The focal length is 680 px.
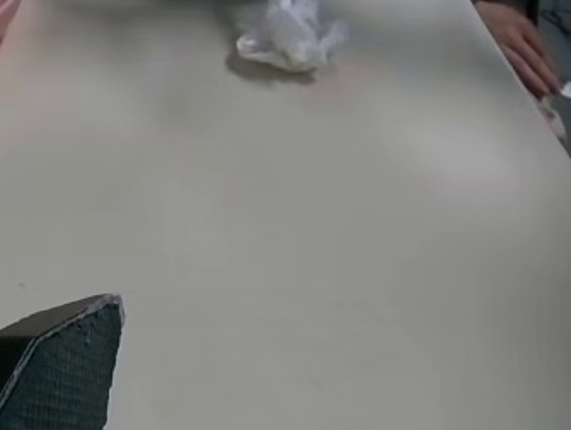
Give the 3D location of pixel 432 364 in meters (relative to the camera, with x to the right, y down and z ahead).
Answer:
(0.044, 0.045, 0.197)

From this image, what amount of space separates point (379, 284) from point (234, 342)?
0.05 m

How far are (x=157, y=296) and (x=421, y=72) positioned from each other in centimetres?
18.6

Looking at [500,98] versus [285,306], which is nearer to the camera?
[285,306]

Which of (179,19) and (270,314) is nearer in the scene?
(270,314)

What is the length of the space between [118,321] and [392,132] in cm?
21.2

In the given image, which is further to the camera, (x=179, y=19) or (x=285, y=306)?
(x=179, y=19)

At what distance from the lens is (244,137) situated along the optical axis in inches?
11.07

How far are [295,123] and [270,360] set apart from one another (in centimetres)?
12.6

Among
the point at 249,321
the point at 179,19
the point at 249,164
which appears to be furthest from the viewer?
the point at 179,19

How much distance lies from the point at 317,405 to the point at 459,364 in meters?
0.05

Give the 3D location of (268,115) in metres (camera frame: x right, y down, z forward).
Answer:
(-0.007, -0.042, 0.294)

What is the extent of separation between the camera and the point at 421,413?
18.4 cm

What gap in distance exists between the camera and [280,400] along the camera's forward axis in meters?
0.18

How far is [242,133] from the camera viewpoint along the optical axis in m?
0.28

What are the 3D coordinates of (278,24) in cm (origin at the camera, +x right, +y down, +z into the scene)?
(-0.3, -8.8, 31.9)

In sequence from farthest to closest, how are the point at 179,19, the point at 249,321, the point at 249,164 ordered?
the point at 179,19 → the point at 249,164 → the point at 249,321

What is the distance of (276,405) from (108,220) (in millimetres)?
95

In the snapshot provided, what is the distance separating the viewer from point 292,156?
27.3 cm

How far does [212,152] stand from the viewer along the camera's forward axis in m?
0.27

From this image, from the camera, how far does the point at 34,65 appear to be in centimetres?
31.2

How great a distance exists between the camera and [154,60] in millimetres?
323

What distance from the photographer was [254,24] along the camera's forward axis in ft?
1.07
